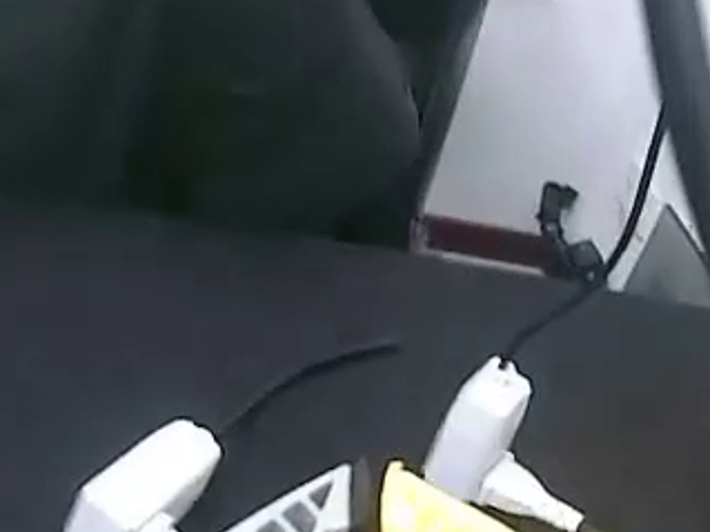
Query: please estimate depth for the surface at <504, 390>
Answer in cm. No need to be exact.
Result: 37 cm
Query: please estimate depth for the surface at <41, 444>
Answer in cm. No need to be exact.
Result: 35 cm
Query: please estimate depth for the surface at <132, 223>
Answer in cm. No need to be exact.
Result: 48 cm
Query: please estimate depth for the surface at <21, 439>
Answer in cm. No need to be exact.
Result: 35 cm
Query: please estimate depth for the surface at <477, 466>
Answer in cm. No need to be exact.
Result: 37 cm
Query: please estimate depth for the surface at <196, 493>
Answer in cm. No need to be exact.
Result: 33 cm
